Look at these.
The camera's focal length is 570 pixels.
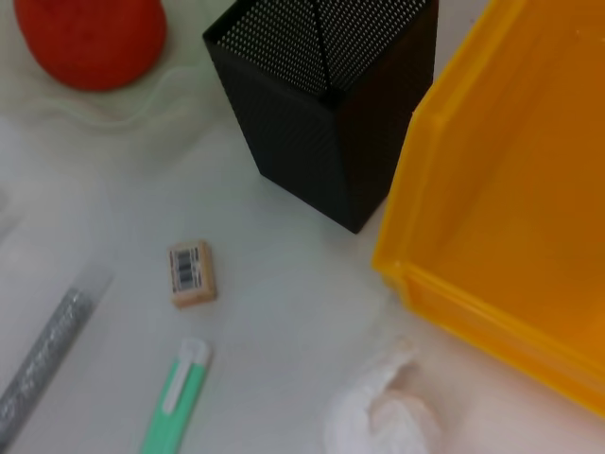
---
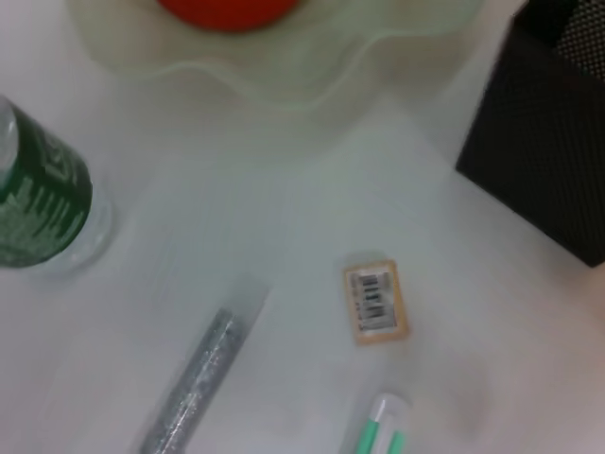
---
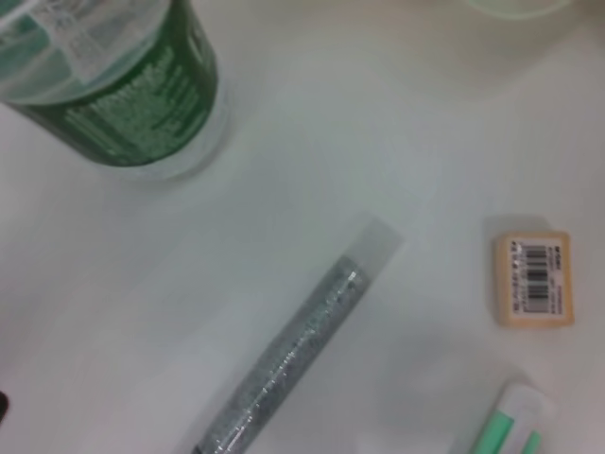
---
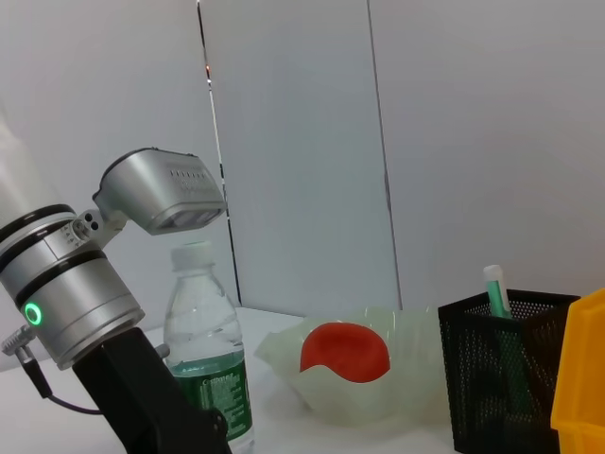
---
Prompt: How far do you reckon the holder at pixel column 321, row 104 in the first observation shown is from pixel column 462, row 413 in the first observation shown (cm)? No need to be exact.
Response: ~15 cm.

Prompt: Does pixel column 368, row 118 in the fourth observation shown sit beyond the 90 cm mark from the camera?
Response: Nope.

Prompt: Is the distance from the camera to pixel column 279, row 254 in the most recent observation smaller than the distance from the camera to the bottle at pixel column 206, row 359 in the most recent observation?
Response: Nope.

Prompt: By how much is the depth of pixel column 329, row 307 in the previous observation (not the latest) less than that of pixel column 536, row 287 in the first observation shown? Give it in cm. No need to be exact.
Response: 9 cm.

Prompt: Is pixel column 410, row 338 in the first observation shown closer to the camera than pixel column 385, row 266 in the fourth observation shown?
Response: Yep.

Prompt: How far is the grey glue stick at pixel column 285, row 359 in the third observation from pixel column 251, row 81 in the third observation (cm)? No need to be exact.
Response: ~10 cm.

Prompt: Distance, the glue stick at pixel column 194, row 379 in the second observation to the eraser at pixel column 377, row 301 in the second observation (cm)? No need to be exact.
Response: ~8 cm.

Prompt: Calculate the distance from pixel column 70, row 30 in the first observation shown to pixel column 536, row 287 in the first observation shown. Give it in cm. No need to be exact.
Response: ~30 cm.

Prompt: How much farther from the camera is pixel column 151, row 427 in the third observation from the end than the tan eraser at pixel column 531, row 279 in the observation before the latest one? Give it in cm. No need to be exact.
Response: 5 cm.

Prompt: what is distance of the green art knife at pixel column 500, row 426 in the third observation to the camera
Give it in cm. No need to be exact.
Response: ~19 cm.

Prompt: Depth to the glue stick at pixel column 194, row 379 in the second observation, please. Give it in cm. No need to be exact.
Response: ~23 cm.

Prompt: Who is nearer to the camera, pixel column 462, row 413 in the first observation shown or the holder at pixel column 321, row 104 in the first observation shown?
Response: The holder at pixel column 321, row 104 in the first observation shown.

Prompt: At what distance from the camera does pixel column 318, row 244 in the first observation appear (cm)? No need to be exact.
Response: ~31 cm.

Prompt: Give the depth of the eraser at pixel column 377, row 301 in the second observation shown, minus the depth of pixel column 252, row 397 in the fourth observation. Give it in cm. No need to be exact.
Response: -36 cm.

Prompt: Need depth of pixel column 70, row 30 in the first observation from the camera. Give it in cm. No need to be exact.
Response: ~35 cm.

